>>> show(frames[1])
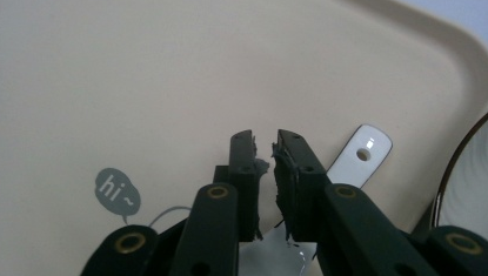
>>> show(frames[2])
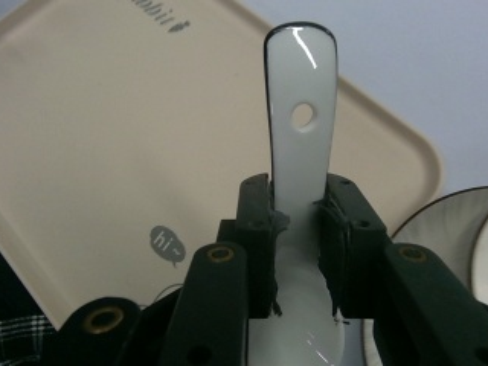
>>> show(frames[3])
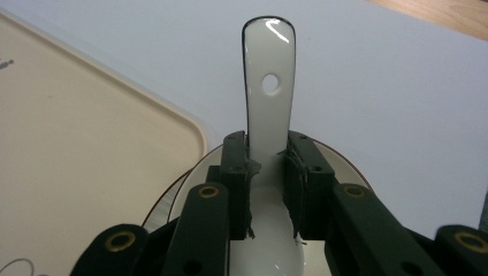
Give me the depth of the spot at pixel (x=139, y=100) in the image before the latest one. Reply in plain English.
Measured from the camera, the spot at pixel (x=139, y=100) in the image before the latest one is 28.2 cm away.
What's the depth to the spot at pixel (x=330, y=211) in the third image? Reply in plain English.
Looking through the camera, the spot at pixel (x=330, y=211) in the third image is about 7.3 cm away.
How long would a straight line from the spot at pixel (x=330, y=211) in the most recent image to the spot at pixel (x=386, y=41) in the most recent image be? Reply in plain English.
A straight line from the spot at pixel (x=330, y=211) in the most recent image to the spot at pixel (x=386, y=41) in the most recent image would be 27.0 cm long.
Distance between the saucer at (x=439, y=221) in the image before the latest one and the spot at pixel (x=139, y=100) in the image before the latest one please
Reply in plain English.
The distance of the saucer at (x=439, y=221) in the image before the latest one from the spot at pixel (x=139, y=100) in the image before the latest one is about 24.4 cm.
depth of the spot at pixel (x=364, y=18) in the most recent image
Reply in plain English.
Measured from the camera, the spot at pixel (x=364, y=18) in the most recent image is 28.6 cm away.
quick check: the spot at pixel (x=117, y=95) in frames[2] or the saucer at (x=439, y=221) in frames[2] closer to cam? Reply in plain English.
In the comparison between the spot at pixel (x=117, y=95) in frames[2] and the saucer at (x=439, y=221) in frames[2], the closer to the camera is the saucer at (x=439, y=221) in frames[2].
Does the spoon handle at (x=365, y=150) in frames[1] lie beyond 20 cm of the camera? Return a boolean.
false
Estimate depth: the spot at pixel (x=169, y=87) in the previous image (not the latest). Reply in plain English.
The spot at pixel (x=169, y=87) in the previous image (not the latest) appears at a camera distance of 28.1 cm.
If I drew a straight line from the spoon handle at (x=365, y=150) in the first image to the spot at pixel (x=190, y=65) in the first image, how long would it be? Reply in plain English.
The Euclidean distance from the spoon handle at (x=365, y=150) in the first image to the spot at pixel (x=190, y=65) in the first image measures 11.0 cm.
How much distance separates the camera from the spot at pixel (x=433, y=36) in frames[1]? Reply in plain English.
In camera coordinates, the spot at pixel (x=433, y=36) in frames[1] has a depth of 14.1 cm.
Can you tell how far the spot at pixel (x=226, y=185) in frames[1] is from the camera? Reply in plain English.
The distance from the camera to the spot at pixel (x=226, y=185) in frames[1] is 7.4 cm.
